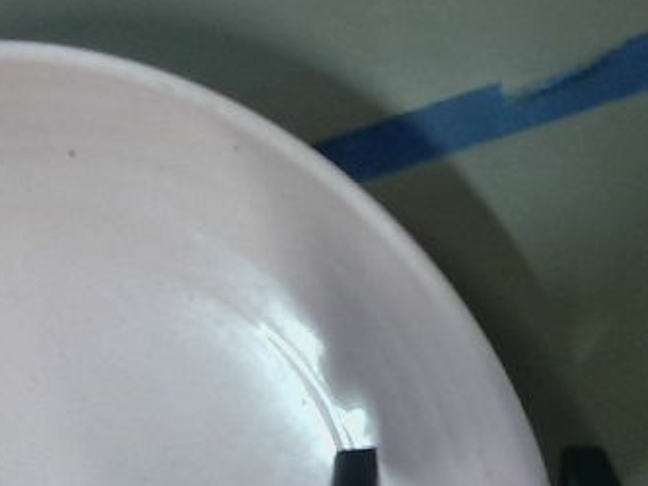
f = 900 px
The distance between the lens and the spot at pixel (180, 43) is 7.2 inches.
In this image, the depth of the spot at pixel (59, 0) is roughly 7.4 inches.
The camera sees the spot at pixel (440, 70) at a depth of 6.7 inches.
Looking through the camera, the spot at pixel (102, 138) is about 6.9 inches away.
Along the optical axis, the spot at pixel (131, 457) lies beyond the spot at pixel (499, 395) by 1.4 inches.
In this image, the depth of the spot at pixel (349, 352) is roughly 6.9 inches.
